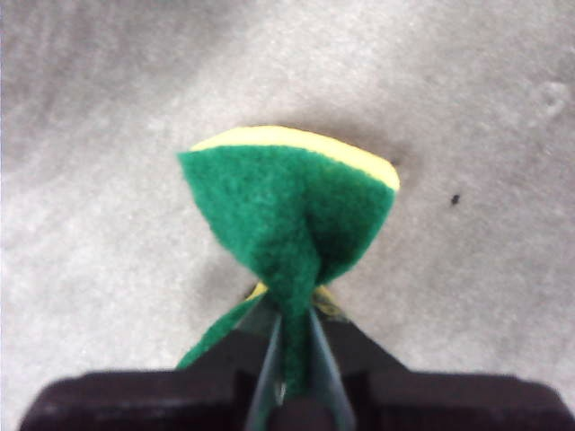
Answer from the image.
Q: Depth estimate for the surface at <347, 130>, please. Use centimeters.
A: approx. 13.8 cm
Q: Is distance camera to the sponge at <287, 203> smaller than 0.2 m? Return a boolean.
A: true
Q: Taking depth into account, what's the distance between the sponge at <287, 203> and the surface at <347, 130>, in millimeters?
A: approx. 36 mm
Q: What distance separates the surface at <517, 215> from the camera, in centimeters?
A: approx. 13.6 cm
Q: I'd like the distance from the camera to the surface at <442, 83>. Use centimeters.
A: approx. 13.5 cm
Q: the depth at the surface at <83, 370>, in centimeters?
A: approx. 15.5 cm
